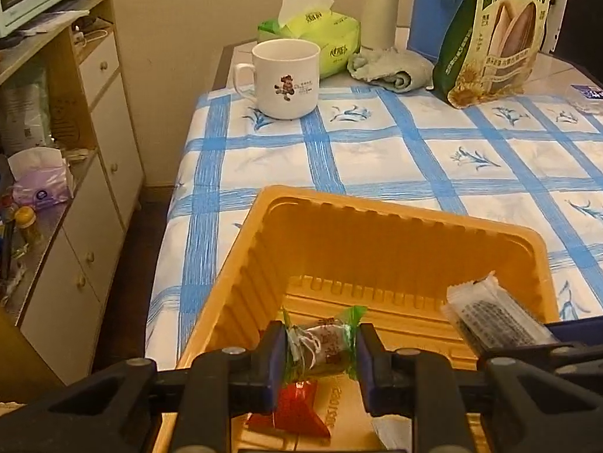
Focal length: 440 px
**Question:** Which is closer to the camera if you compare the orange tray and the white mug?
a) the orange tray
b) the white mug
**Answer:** a

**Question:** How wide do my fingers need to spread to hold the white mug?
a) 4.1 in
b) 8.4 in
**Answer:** a

